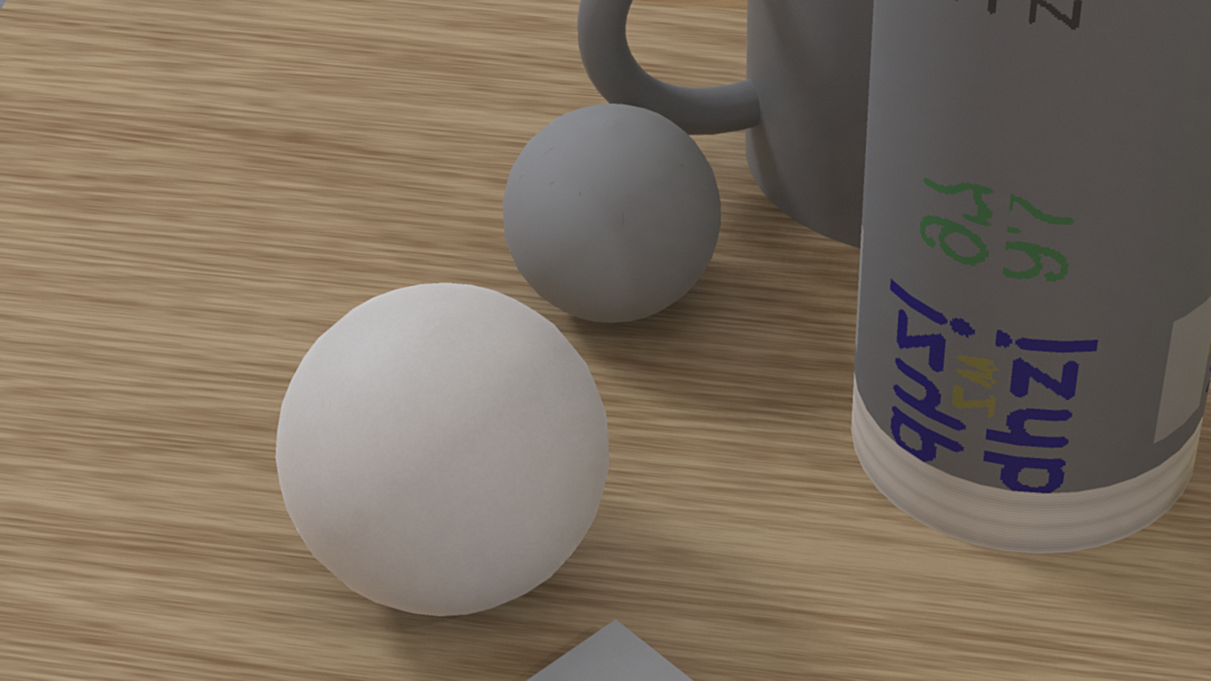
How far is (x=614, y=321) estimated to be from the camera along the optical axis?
47.2 centimetres

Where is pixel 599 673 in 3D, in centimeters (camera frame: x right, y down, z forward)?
(-0.1, 5.6, 40.6)

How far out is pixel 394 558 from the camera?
0.392 metres

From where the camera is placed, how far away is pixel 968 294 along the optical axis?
1.306ft

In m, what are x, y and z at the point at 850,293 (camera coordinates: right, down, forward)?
(0.049, -0.009, 0.487)

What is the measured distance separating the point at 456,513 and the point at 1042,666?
0.104m

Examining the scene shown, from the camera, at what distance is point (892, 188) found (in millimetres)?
401

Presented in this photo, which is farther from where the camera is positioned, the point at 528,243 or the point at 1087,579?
the point at 528,243

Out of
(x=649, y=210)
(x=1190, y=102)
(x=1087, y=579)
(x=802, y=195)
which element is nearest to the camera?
(x=1190, y=102)

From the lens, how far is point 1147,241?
38.7 cm

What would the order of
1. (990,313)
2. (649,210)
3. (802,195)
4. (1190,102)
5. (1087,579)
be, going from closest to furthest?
(1190,102) → (990,313) → (1087,579) → (649,210) → (802,195)

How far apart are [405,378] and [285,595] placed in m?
0.060

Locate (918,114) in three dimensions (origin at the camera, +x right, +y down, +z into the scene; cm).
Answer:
(5.0, -3.6, 38.6)

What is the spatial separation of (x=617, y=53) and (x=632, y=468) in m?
0.089

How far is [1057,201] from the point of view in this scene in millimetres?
380

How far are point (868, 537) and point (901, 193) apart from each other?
0.070m

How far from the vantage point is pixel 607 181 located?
17.86 inches

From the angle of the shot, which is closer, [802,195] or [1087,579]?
[1087,579]

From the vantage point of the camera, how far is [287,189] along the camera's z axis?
1.702ft

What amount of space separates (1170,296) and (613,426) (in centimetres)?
11.3

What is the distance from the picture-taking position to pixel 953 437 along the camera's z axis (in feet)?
1.376

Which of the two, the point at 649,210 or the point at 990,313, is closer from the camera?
the point at 990,313

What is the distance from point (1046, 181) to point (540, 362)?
87 millimetres
